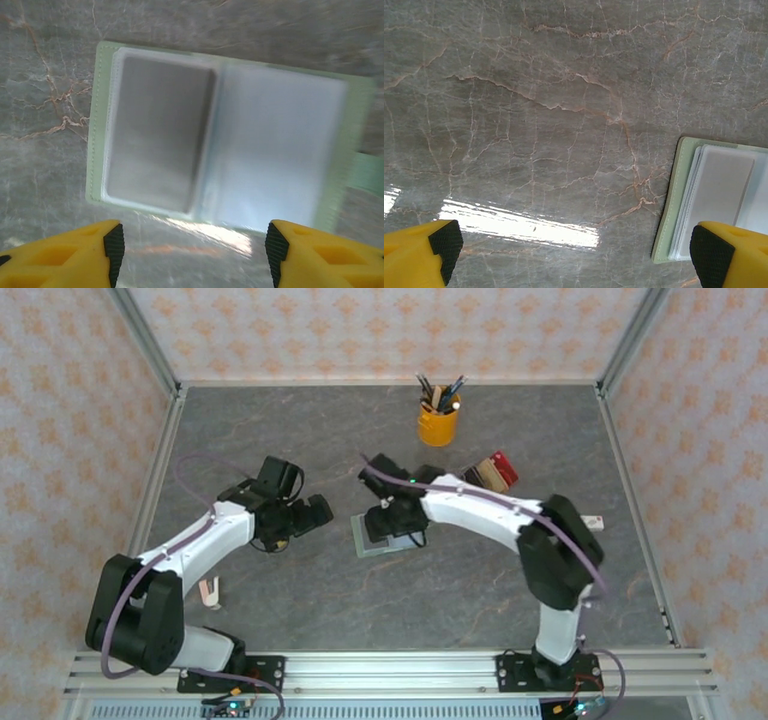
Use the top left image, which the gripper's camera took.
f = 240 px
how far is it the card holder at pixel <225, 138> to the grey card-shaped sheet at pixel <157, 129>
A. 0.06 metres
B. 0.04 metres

B

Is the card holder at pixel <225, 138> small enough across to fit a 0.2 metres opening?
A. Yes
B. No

A

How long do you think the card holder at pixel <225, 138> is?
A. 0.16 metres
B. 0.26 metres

A

